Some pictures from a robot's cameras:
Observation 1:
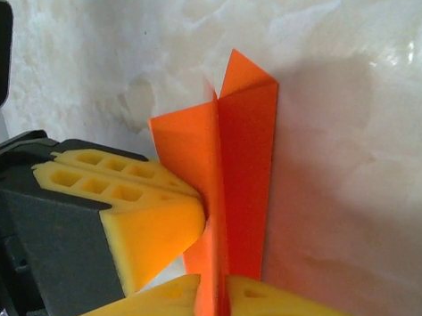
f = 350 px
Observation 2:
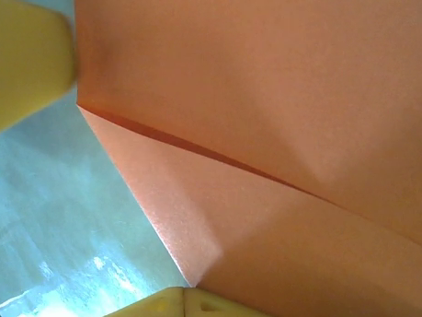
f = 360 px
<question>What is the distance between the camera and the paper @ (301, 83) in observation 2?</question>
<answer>approx. 5.7 cm</answer>
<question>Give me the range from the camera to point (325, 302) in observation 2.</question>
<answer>approx. 6.5 cm</answer>
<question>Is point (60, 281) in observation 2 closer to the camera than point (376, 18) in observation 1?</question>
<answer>no</answer>
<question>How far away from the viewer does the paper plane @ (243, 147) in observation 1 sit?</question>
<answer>approx. 11.2 cm</answer>
